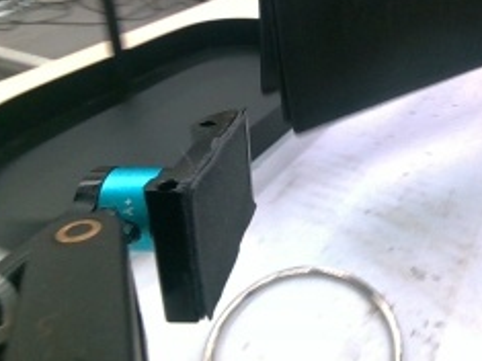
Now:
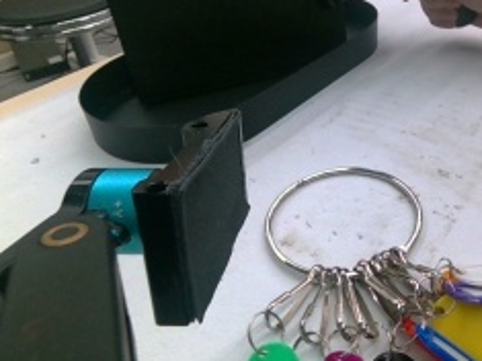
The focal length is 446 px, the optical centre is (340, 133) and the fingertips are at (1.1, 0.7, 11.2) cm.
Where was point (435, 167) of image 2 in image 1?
[408, 264]
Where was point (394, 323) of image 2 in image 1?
out of view
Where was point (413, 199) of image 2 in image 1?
[386, 314]
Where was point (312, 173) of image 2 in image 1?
[264, 277]
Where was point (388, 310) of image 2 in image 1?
out of view
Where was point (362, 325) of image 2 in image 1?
out of view
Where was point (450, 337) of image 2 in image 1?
out of view
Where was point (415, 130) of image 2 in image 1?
[380, 209]
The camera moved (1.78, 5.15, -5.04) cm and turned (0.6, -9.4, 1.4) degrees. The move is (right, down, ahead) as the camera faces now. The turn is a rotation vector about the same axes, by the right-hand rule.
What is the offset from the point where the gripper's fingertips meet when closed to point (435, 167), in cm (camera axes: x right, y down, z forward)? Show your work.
Same point in image 1: (408, 264)
Lens distortion: small
Corrected for the turn = (408, 264) rotated by (-0.6, 9.4, -1.4) degrees = (489, 272)
Parallax in y = 272 - 167 = 105 px
Pixels from centre = 272 - 133 = 139 px
Depth = (focal length * move down - pixels from centre * move ahead) / parallax = (446 * 5.15 - 139 * (-5.04)) / 105 = (2296.9 - (-700.56)) / 105 = 2997.46 / 105 = 28.5 cm
Right of the camera = (x - centre x) * depth / focal length = (435 - 340) * 28.5 / 446 = 6.1 cm
Down from the camera = (y - centre y) * depth / focal length = (167 - 133) * 28.5 / 446 = 2.2 cm
From the fingertips = (right, down, depth) - fingertips = (6.1, 2.2, 28.5) - (1.1, 0.7, 11.2) = (5.0, 1.5, 17.3) cm
Between the fingers? no
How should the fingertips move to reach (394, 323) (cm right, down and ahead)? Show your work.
Same point in image 1: out of view, so can't triangulate
Depth by eye: about 18.9 cm
Right of the camera = (x - centre x) * depth / focal length = (394 - 340) * 18.9 / 446 = 2.3 cm
Down from the camera = (y - centre y) * depth / focal length = (323 - 133) * 18.9 / 446 = 8.1 cm
From the fingertips = (right, down, depth) - fingertips = (2.3, 8.1, 18.9) - (1.1, 0.7, 11.2) = (1.2, 7.4, 7.7) cm
Between the fingers? no
